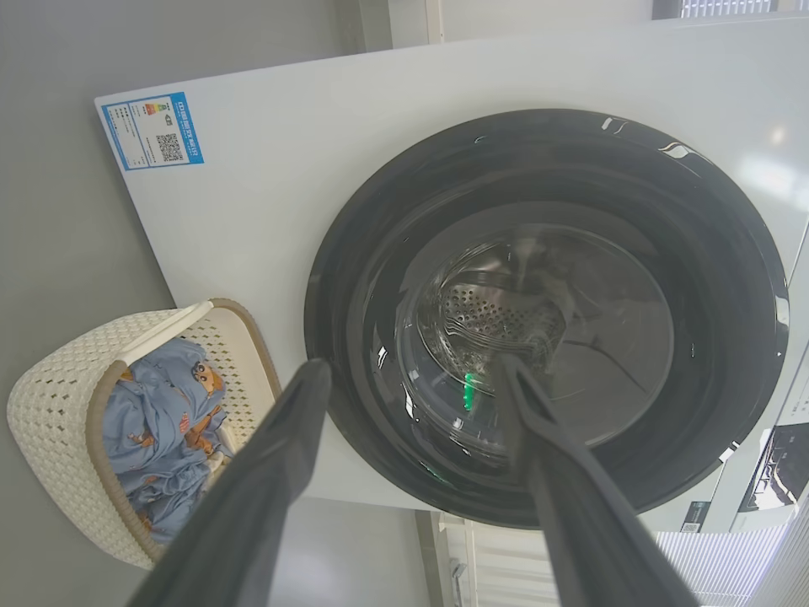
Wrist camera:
Which direction, right or left, would you tug the garment at (163, 410) to get it nearer the middle of the image?
Answer:
right
Is less or more of the garment at (163, 410) found on the photo's left half than on its right half?
Answer:
more
